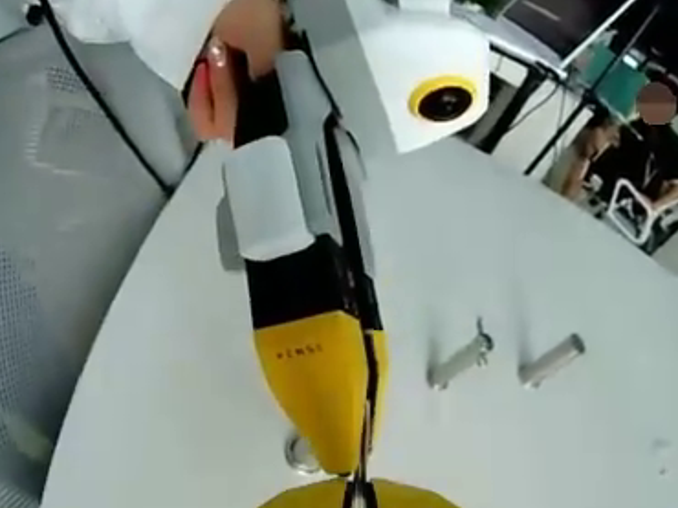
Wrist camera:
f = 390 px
Would pixel (182,154) be farther from the viewpoint than pixel (601,189)? Answer: No.
Tell me the distance from the viewpoint to pixel (253,191). Answer in a sentence. Answer: It's roughly 10.1 centimeters from the lens.
Is pixel (383,435) more remote from the camera than pixel (664,314)? Answer: No.
What's the camera's distance to pixel (455,329)? Tell me briefly. Answer: About 31.5 centimeters from the camera.
